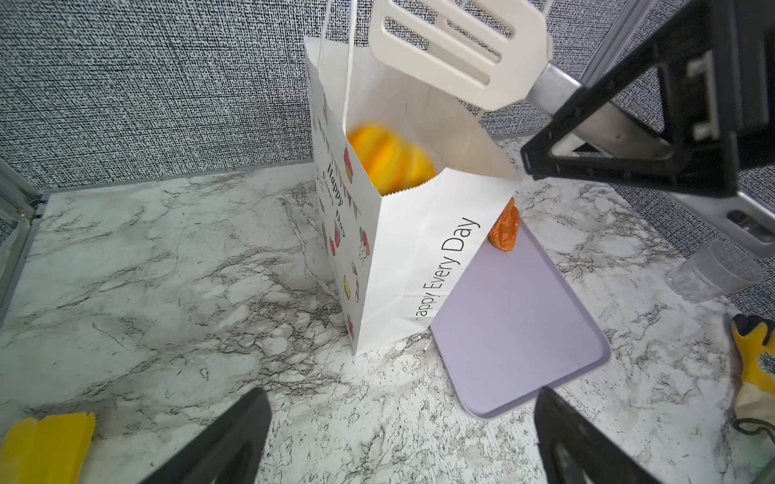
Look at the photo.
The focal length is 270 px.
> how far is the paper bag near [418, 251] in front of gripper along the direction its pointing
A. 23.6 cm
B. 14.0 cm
B
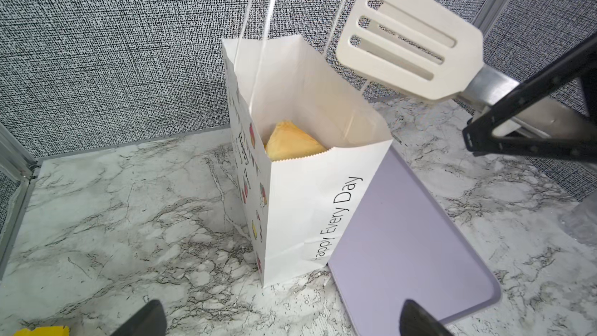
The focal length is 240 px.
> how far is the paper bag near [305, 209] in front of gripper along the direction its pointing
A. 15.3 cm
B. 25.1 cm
A
